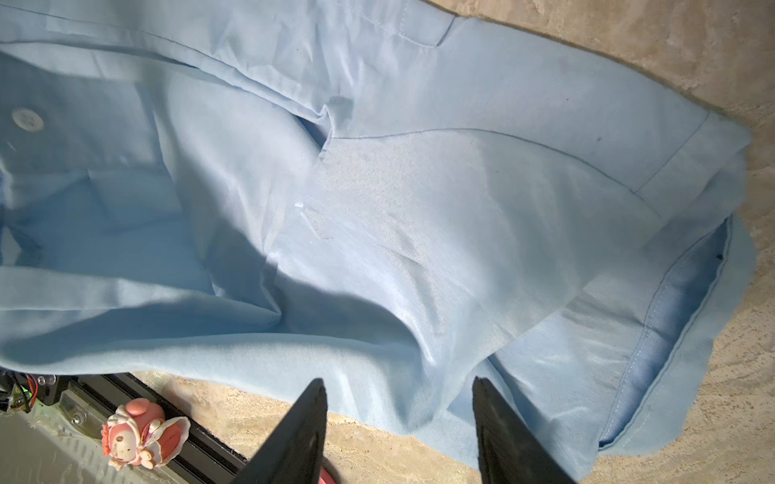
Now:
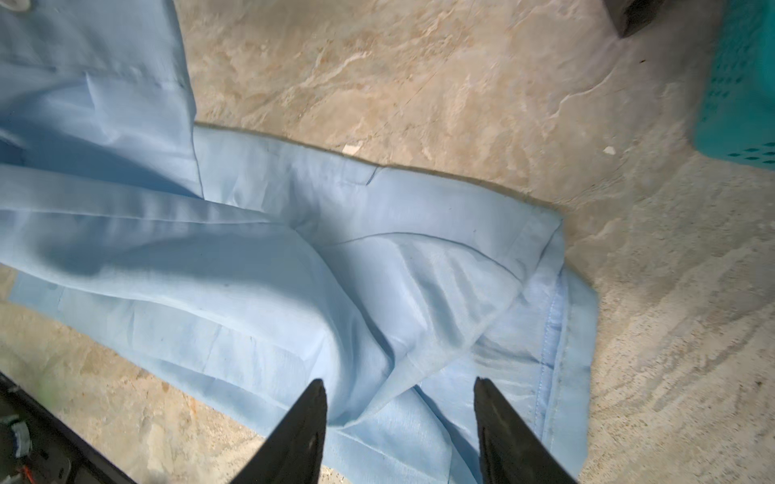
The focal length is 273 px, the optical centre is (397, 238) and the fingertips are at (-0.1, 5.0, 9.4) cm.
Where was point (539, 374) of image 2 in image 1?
[640, 339]
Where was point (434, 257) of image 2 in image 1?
[531, 173]
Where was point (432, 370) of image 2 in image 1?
[522, 329]
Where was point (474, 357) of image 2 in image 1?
[562, 311]
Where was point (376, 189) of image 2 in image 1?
[452, 55]
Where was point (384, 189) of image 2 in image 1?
[464, 56]
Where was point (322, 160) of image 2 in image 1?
out of view
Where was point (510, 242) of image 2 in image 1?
[661, 162]
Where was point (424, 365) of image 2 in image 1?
[511, 321]
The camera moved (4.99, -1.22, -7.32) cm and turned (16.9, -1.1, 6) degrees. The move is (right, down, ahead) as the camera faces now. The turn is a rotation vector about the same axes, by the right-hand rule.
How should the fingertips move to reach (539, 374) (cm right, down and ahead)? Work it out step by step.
In image 1: (640, 339)
Lens distortion: small
Corrected for the turn = (640, 339) rotated by (-16.9, 1.1, -6) degrees = (706, 415)
Shift in x = 706 - 539 = 167 px
Pixels from centre = 706 - 397 = 309 px
Depth = (focal length * move right - pixels from centre * move ahead) / shift = (273 * 4.99 - 309 * (-7.32)) / 167 = (1362.27 - (-2261.88)) / 167 = 3624.15 / 167 = 21.7 cm
Right of the camera: about 11.2 cm
Down from the camera: about 10.2 cm
Offset = (right, down, depth) - fingertips = (11.2, 10.2, 21.7) - (-0.1, 5.0, 9.4) = (11.3, 5.2, 12.3) cm
Would closing now pinch that exact spot? no
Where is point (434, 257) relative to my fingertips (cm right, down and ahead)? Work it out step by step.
In image 1: (531, 173)
Lens distortion: small
Corrected for the turn = (531, 173) rotated by (-16.9, 1.1, -6) degrees = (530, 241)
Shift in x = 530 - 434 = 96 px
Pixels from centre = 530 - 397 = 133 px
Depth = (focal length * move right - pixels from centre * move ahead) / shift = (273 * 4.99 - 133 * (-7.32)) / 96 = (1362.27 - (-973.56)) / 96 = 2335.83 / 96 = 24.3 cm
Right of the camera = (x - centre x) * depth / focal length = (434 - 397) * 24.3 / 273 = 3.3 cm
Down from the camera = (y - centre y) * depth / focal length = (257 - 238) * 24.3 / 273 = 1.7 cm
Offset = (right, down, depth) - fingertips = (3.3, 1.7, 24.3) - (-0.1, 5.0, 9.4) = (3.4, -3.3, 14.9) cm
Would closing now pinch that exact spot? no
